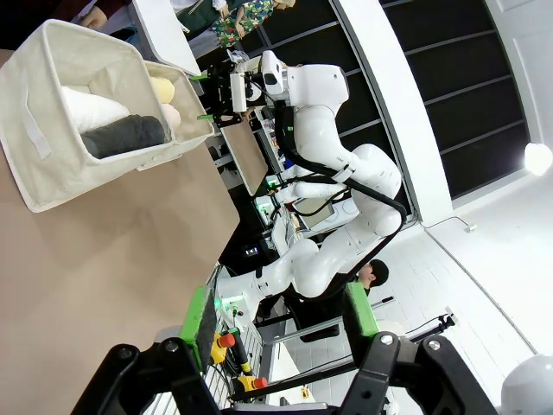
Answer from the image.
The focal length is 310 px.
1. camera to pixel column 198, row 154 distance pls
around 1049mm
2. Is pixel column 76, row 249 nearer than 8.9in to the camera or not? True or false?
false
